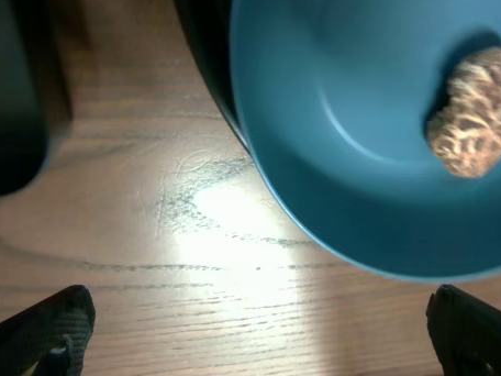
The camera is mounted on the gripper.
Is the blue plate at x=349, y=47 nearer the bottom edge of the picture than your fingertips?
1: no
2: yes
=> 1
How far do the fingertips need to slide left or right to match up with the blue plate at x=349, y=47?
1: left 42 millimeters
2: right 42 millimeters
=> 2
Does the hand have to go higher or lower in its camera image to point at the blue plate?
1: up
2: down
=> 1
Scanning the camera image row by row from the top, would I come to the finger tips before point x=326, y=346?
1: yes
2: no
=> 1
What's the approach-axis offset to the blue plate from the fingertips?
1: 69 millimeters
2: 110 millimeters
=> 2
